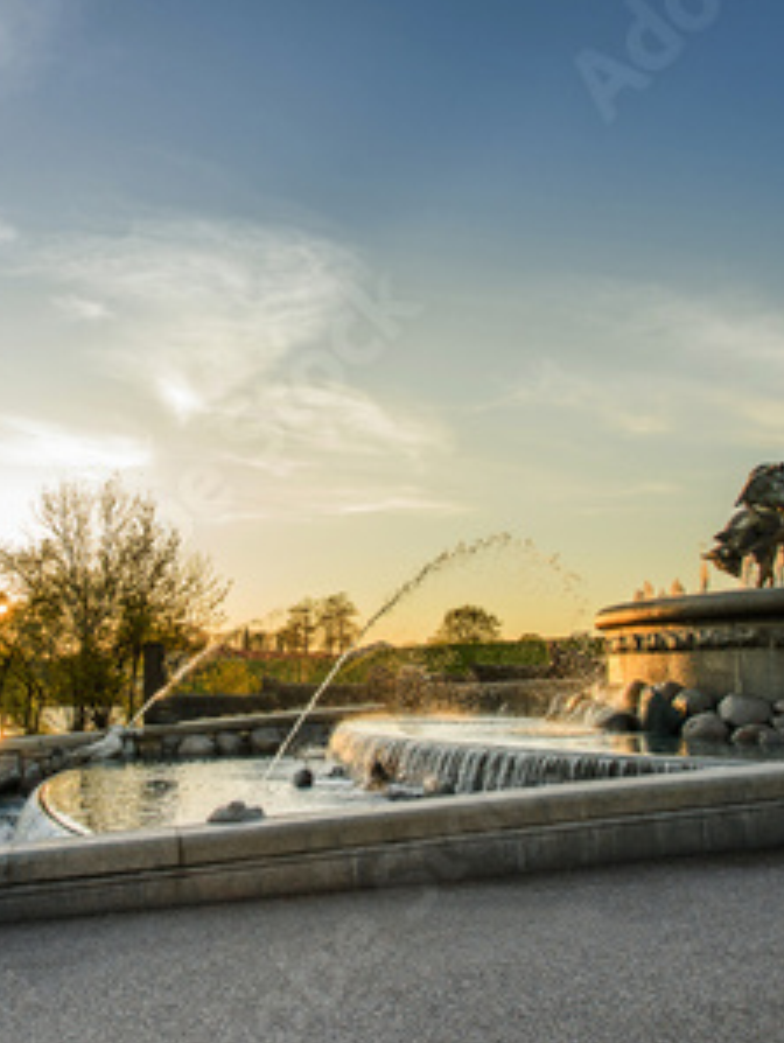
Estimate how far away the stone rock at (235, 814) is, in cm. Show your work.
Edge pixels: (206, 819), (265, 814)
Real size ≈ 38.1 cm
Size in the image = √((265 - 206)² + (819 - 814)²) = 59 px
Focal length ≈ 980 px
Distance = focal length · real size / size in the image = 980 · 38.1 / 59 = 632.8 cm
